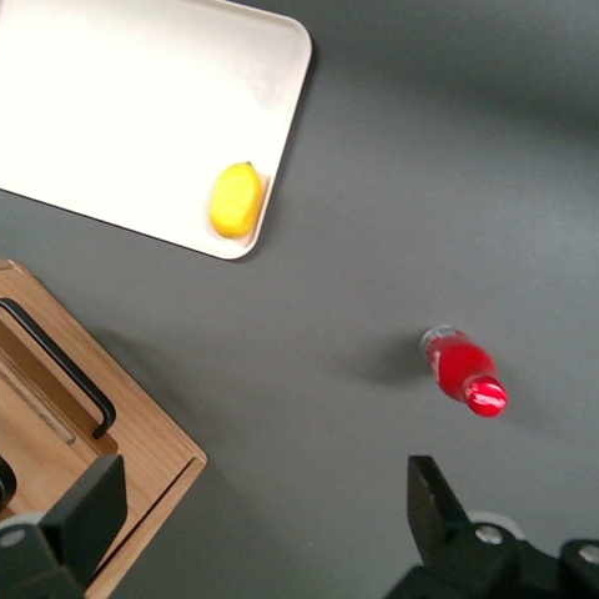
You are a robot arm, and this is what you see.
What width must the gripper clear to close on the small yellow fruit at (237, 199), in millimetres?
Approximately 51 mm
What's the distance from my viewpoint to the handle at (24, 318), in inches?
Approximately 18.0 in
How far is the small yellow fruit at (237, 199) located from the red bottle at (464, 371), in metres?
Approximately 0.279 m
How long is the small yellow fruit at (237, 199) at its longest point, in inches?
Approximately 3.2 in
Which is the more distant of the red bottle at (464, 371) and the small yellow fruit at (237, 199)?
The small yellow fruit
